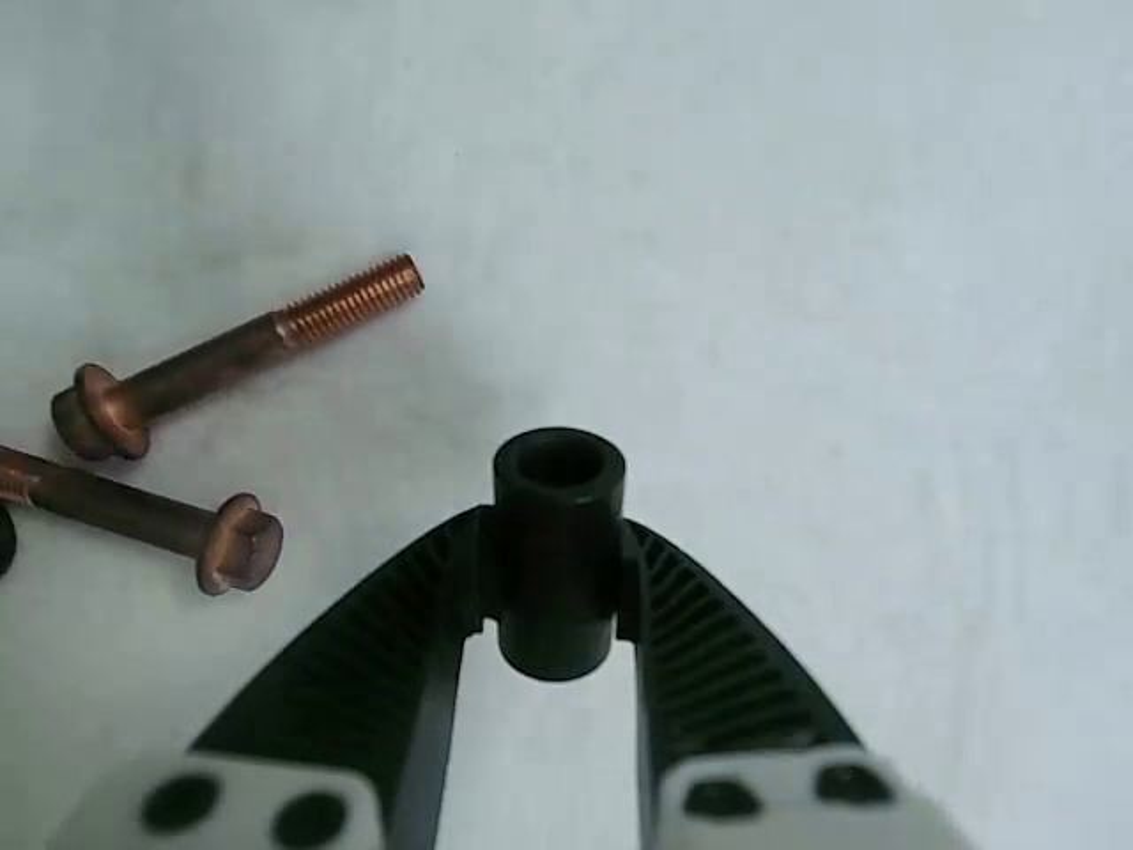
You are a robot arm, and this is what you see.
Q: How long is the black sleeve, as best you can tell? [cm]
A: 4.2
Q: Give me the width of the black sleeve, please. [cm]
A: 2.1
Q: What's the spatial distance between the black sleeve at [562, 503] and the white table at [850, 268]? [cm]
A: 9.3
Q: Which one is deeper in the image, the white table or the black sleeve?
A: white table
